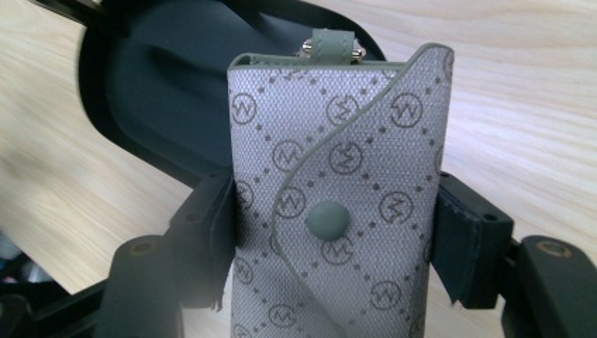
Input: Edge to edge, how wide is the small green snap stud at pixel column 328, row 218?
Output: 1.1 cm
Input: The grey patterned key pouch at pixel column 338, row 120 to the small green snap stud at pixel column 328, row 218, how far?
Output: 2.4 cm
